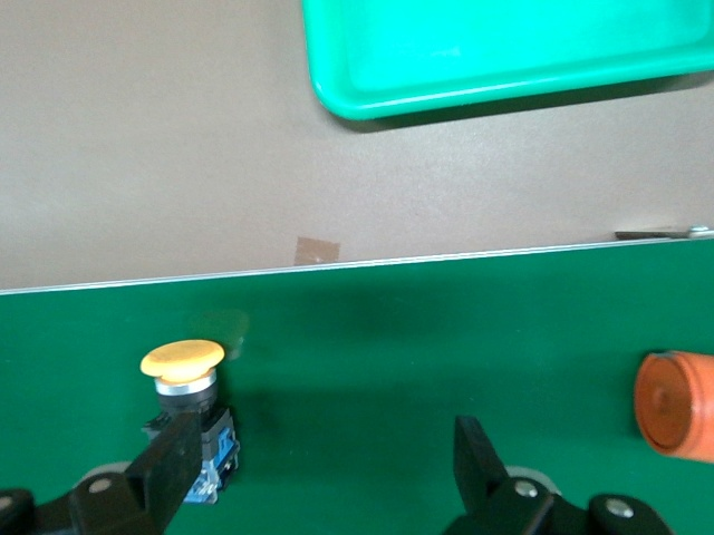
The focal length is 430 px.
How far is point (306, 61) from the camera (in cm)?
27.7
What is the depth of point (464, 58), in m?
0.265
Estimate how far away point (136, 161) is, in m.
0.299
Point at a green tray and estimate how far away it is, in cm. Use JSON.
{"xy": [383, 56], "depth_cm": 27.1}
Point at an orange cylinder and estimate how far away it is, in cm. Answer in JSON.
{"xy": [675, 379], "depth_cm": 18.5}
